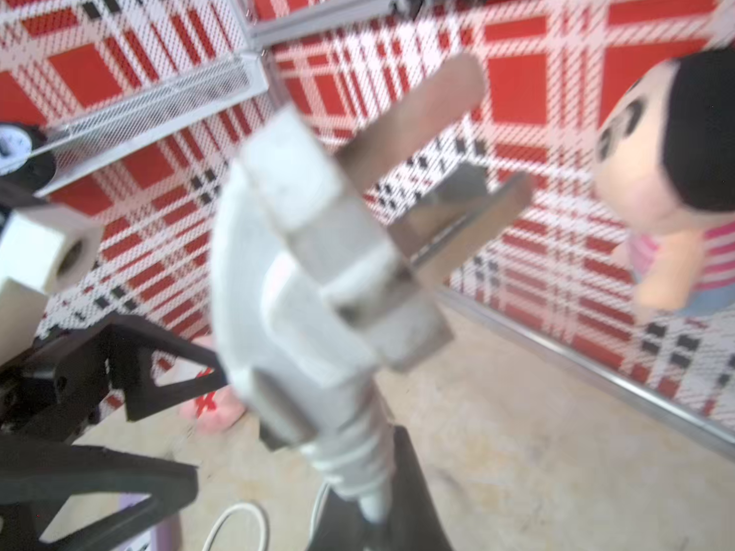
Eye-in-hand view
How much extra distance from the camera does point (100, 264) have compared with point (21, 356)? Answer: ~46.4 centimeters
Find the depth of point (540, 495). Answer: ~38.2 centimeters
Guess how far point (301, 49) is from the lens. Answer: ~58.7 centimeters
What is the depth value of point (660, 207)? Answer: ~20.3 centimeters
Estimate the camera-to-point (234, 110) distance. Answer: ~68.8 centimeters
